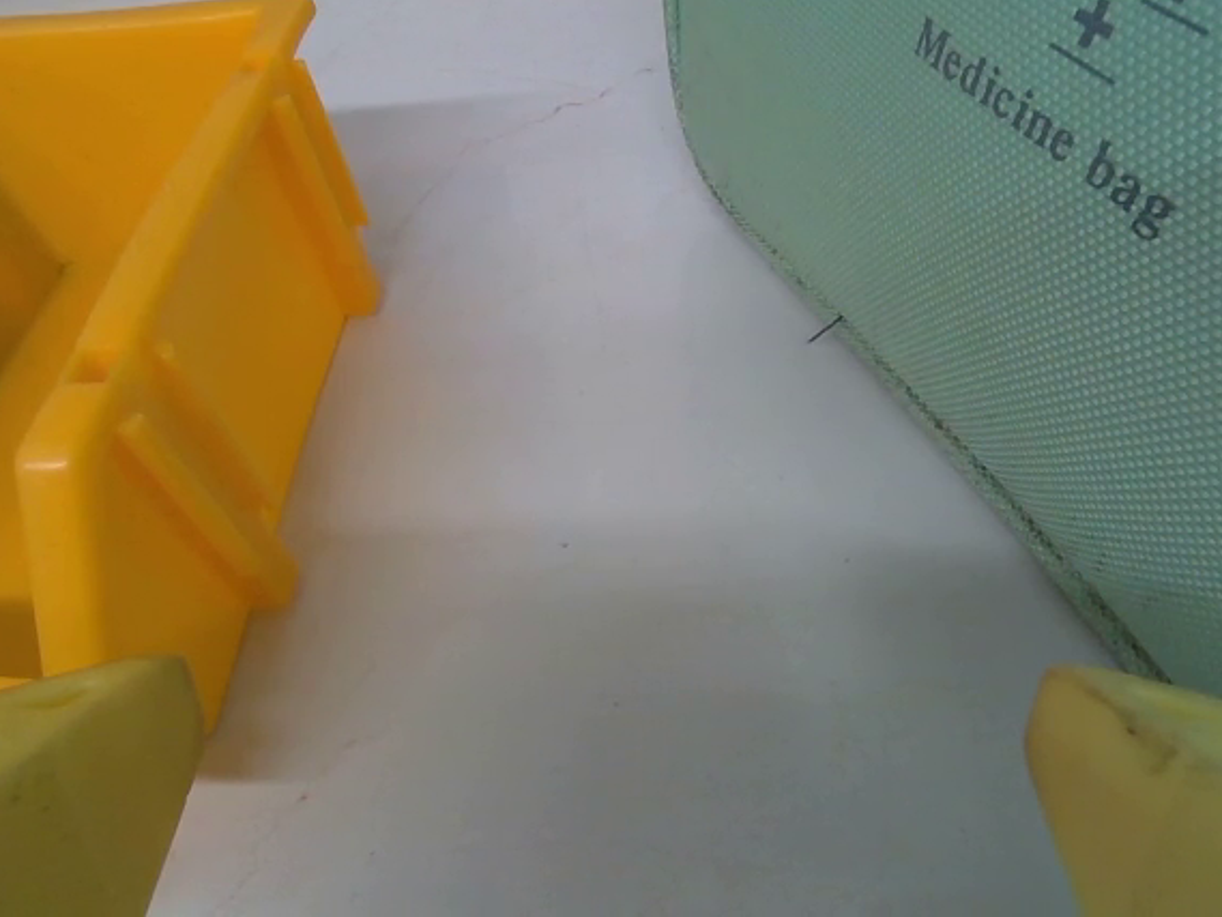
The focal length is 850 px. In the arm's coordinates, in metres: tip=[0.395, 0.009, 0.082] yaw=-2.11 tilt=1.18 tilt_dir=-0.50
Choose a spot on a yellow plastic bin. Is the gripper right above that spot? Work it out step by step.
Yellow plastic bin: pixel (157, 316)
Going straight down, the gripper lands at: (654, 852)
Error right in the image ≈ -0.077 m
Error up in the image ≈ 0.067 m
Image right, in the arm's axes = (cos(yaw), sin(yaw)) = (cos(-2.11), sin(-2.11)) = (-0.513, -0.858)
Image up, in the arm's axes = (-sin(yaw), cos(yaw)) = (0.858, -0.513)
Move = error right × image right + error up × image up = -0.077 × (-0.513, -0.858) + 0.067 × (0.858, -0.513) = (0.097, 0.032) m
Goal = tip + move = (0.395, 0.009) + (0.097, 0.032) = (0.492, 0.041) m
Distance to move = √(0.097² + 0.032²) = 0.102 m
Lined up (within 0.02 m)? 0.102 ≥ 0.02, so no
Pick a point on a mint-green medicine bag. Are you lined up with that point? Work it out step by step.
Mint-green medicine bag: pixel (995, 209)
Going straight down, the gripper lands at: (654, 852)
Error right in the image ≈ 0.062 m
Error up in the image ≈ 0.078 m
Image right, in the arm's axes = (cos(yaw), sin(yaw)) = (cos(-2.11), sin(-2.11)) = (-0.513, -0.858)
Image up, in the arm's axes = (-sin(yaw), cos(yaw)) = (0.858, -0.513)
Move = error right × image right + error up × image up = 0.062 × (-0.513, -0.858) + 0.078 × (0.858, -0.513) = (0.035, -0.093) m
Goal = tip + move = (0.395, 0.009) + (0.035, -0.093) = (0.430, -0.084) m
Distance to move = √(0.035² + (-0.093)²) = 0.099 m
Lined up (within 0.02 m)? 0.099 ≥ 0.02, so no
